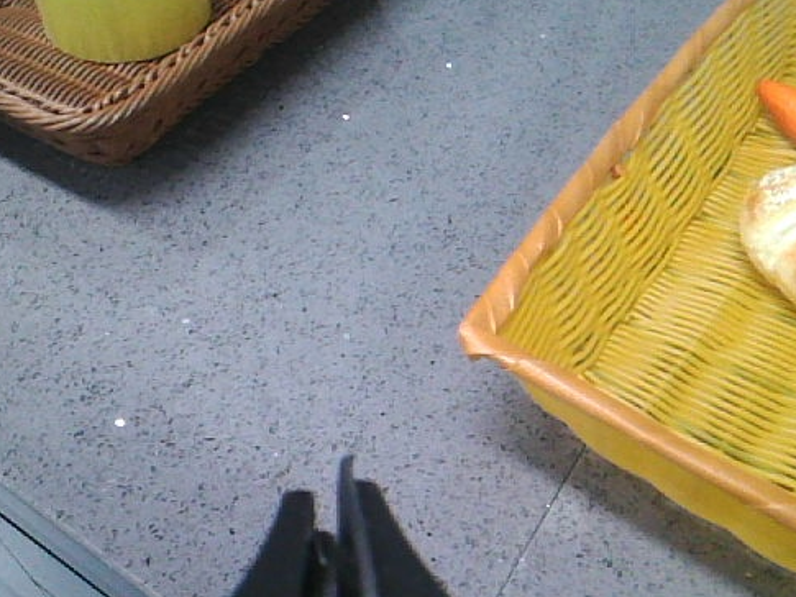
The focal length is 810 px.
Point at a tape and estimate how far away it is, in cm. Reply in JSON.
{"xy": [110, 7], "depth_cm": 47.8}
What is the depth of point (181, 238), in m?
0.437
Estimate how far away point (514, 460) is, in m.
0.351
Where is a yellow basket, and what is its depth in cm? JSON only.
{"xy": [631, 314], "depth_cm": 37.7}
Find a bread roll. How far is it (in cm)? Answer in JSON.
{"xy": [795, 215], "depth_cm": 36.7}
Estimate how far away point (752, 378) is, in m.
0.357
